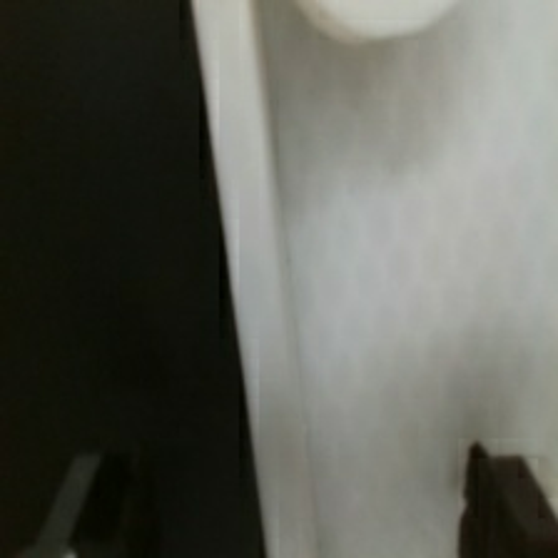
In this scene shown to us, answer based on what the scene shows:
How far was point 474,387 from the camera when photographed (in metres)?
0.088

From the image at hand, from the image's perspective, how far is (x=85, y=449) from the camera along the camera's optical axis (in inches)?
3.67

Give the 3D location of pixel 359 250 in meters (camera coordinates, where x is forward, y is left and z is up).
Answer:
(0.083, -0.016, 0.003)

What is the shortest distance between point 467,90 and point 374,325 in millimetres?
32

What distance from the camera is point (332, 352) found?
0.087 meters

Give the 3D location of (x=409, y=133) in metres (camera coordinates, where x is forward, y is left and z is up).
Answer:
(0.079, -0.025, 0.016)

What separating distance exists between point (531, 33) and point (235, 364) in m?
0.071

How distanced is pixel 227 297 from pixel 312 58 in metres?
0.033

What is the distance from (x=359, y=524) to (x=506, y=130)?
58 millimetres

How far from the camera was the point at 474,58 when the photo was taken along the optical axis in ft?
0.250

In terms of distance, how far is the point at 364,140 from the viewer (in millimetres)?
79

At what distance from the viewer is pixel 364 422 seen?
9.0 cm

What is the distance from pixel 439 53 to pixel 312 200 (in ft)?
0.095

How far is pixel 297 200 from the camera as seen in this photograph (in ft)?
0.267

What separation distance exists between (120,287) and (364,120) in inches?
2.19

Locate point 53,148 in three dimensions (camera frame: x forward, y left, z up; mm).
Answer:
(81, 47, 15)

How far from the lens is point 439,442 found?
0.296 ft

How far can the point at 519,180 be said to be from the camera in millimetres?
80
